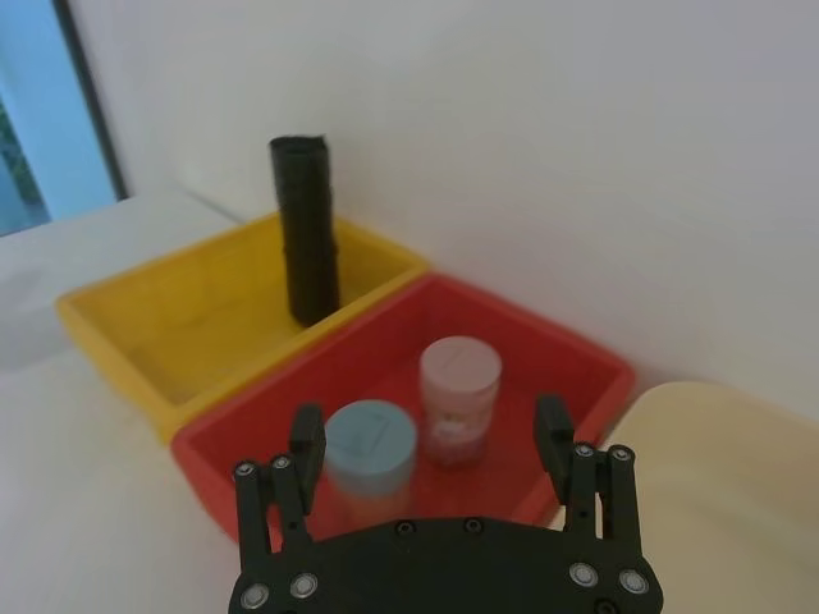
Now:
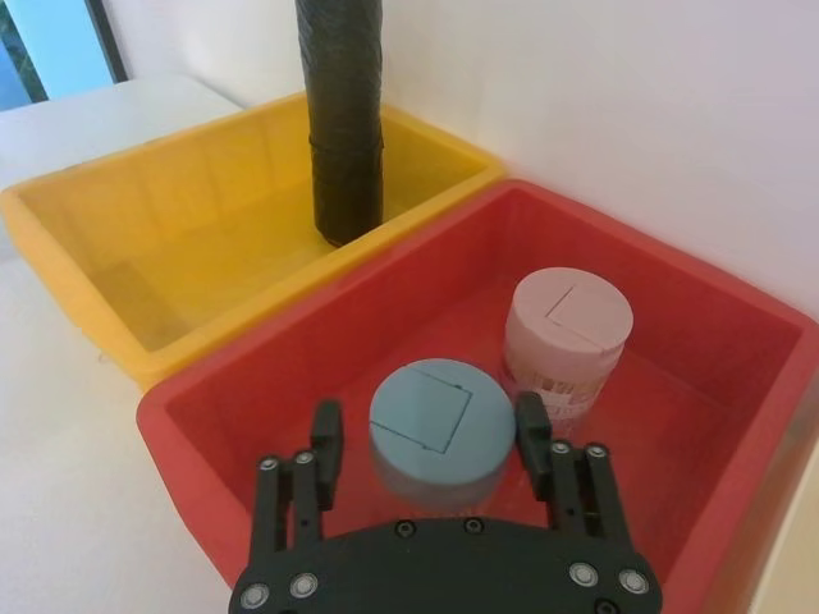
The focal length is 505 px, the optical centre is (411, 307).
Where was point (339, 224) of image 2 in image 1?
[307, 310]
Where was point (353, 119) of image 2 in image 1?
[314, 237]
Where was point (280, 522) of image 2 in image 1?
on the gripper
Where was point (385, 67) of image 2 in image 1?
[339, 192]
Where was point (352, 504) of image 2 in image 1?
[318, 512]
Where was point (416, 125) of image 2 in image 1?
[363, 235]
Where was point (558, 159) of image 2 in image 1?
[463, 258]
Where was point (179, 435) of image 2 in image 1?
[200, 458]
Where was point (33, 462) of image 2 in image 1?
[81, 498]
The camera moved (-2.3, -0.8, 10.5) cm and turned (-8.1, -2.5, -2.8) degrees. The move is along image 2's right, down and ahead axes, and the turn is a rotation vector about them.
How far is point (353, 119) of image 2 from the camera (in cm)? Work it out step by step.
In image 1: (314, 237)
Lens distortion: small
Without the rotation = (314, 237) rotated by (8.1, 2.5, 2.8) degrees = (339, 159)
Disparity in y = 159 − 119 = 40 px
Pixels from centre = 159 − 307 = -148 px
Depth = (focal length × move down − pixels from centre × move ahead) ÷ disparity = (505 × (-0.8) − (-148) × 10.5) ÷ 40 = (-404 − (-1554)) ÷ 40 = 1150 ÷ 40 = 28.8 cm
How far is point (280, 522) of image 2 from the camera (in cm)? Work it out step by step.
In image 1: it moves with the camera, so can't triangulate
Depth by eye ≈ 13.6 cm
